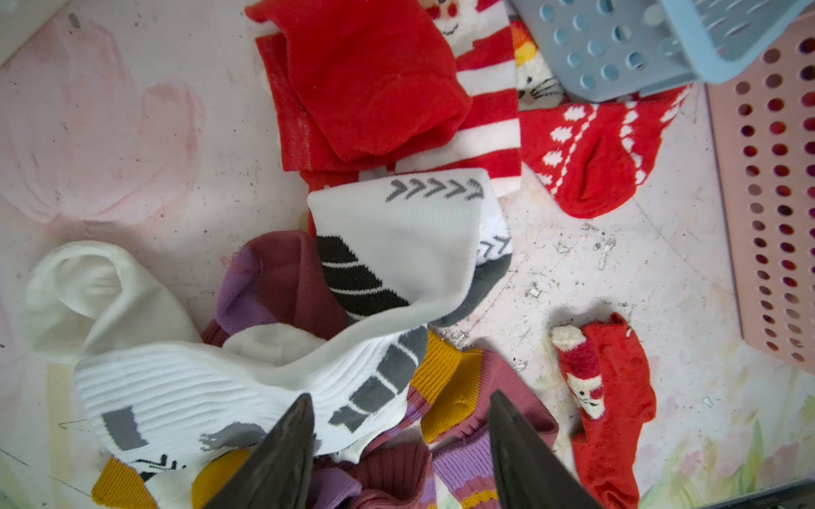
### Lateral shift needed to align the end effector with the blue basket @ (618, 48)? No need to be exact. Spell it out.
Right by four inches.

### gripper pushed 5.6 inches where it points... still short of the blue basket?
No.

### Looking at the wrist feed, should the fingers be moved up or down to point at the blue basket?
Up.

